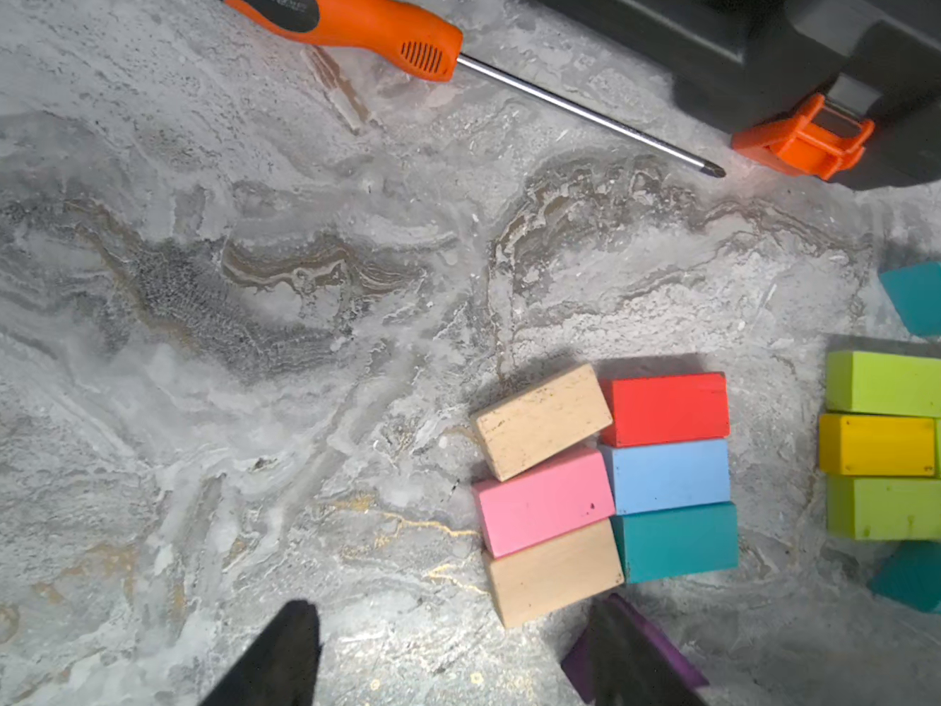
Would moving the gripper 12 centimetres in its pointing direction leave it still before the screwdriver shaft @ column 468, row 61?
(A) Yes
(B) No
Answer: (A)
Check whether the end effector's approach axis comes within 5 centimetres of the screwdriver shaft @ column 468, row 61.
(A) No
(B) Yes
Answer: (A)
